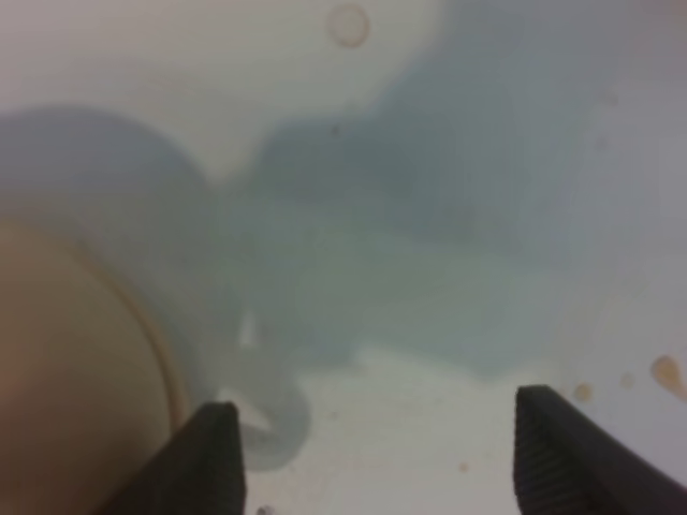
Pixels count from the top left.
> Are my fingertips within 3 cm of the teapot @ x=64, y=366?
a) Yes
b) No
b
